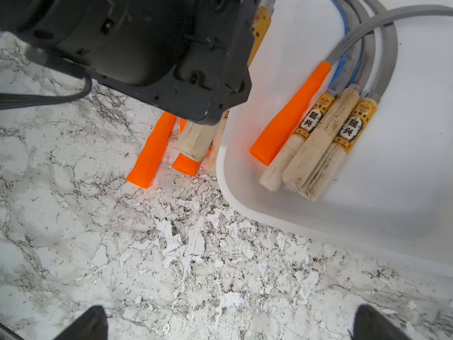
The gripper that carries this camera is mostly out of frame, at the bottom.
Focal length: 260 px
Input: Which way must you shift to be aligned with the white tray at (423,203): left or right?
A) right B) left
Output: A
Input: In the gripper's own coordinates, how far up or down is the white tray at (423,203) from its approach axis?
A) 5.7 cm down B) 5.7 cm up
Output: A
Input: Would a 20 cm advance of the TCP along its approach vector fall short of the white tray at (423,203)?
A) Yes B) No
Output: B
